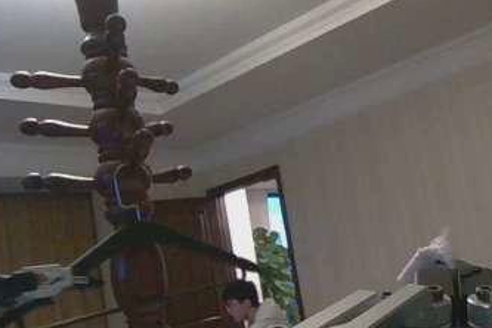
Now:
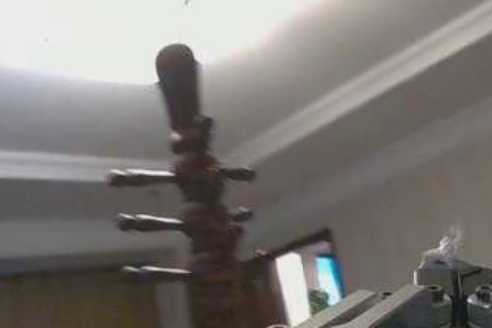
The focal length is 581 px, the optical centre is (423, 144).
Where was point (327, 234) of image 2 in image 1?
[274, 172]
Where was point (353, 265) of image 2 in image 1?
[301, 204]
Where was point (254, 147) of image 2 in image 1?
[201, 77]
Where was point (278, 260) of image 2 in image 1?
[226, 197]
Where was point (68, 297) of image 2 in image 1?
[0, 223]
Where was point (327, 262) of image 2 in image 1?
[276, 201]
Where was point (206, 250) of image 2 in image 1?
[114, 158]
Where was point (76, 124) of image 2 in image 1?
[4, 39]
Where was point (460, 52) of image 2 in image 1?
out of view
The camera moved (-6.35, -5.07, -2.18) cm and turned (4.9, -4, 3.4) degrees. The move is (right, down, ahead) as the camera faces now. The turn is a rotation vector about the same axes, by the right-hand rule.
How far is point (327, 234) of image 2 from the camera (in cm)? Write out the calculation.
Same point in image 1: (274, 172)
Lens distortion: small
Without the rotation = (274, 172) rotated by (-4.9, 4, -3.4) degrees = (319, 229)
Disparity in x = 319 - 327 = -8 px, too small to triangulate
Estimated depth ≈ 498.0 cm
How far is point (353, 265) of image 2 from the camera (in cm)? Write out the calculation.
Same point in image 1: (301, 204)
Lens distortion: small
Without the rotation = (301, 204) rotated by (-4.9, 4, -3.4) degrees = (347, 260)
Disparity in x = 347 - 353 = -6 px, too small to triangulate
Estimated depth ≈ 478.5 cm
